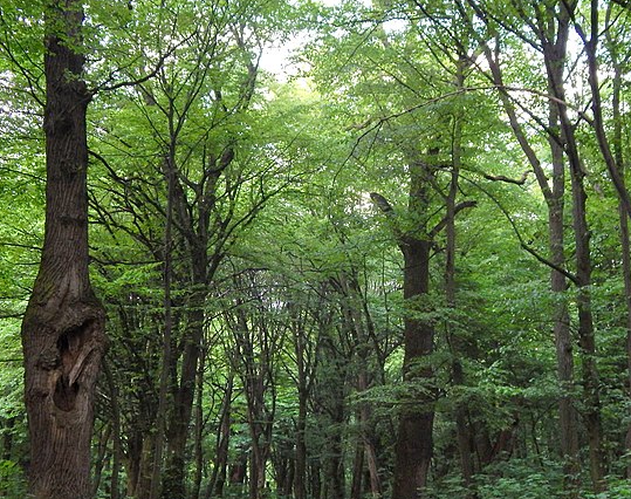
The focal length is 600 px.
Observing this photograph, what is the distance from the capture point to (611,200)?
38.2 feet

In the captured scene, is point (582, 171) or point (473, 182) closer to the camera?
point (582, 171)

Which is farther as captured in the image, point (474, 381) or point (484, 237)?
point (484, 237)

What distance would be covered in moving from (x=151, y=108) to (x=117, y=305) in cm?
477

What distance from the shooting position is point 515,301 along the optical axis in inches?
469

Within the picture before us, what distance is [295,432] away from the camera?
2482 cm

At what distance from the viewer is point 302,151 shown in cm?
1574

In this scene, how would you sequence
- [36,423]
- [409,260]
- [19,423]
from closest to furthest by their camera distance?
[36,423] < [409,260] < [19,423]

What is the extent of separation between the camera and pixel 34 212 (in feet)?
45.8

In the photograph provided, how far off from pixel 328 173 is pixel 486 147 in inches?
196

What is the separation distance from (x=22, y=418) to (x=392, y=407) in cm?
1299

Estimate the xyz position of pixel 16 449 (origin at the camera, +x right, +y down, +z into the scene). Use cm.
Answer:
(-1116, 747, 2229)

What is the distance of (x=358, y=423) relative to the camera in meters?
21.9

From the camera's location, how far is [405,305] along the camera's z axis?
592 inches

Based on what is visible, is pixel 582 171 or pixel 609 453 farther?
pixel 609 453

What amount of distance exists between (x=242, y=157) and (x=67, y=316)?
22.5 ft

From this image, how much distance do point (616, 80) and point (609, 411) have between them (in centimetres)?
587

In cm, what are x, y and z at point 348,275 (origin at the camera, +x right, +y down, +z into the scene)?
(123, 100, 2263)

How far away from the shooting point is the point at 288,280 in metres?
19.0

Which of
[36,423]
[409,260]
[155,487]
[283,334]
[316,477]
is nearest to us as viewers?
[36,423]

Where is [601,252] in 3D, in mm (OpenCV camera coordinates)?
(7600, 84, 16095)

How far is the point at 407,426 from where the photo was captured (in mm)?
16438

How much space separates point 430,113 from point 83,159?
7045 mm
